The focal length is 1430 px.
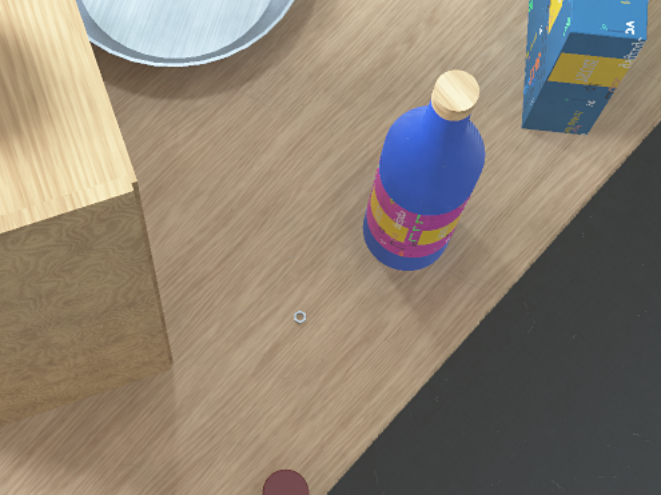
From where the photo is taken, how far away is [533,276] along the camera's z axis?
212.1 cm

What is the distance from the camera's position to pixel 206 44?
128.6 cm

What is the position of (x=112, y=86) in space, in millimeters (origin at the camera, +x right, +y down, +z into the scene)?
(-195, -145, 1273)

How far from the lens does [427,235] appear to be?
3.752 feet

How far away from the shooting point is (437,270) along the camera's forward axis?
1.241 meters

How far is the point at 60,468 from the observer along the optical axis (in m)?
1.169

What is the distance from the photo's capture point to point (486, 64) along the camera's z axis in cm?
130.1

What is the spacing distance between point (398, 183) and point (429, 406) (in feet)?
3.387

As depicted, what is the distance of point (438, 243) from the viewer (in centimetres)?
117.9

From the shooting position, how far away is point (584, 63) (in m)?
1.148

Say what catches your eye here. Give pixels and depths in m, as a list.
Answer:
- box (582, 24): 1.100 m
- cylinder (285, 494): 1.147 m
- bottle (425, 176): 1.044 m

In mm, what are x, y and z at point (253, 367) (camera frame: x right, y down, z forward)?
(-65, 102, 1205)
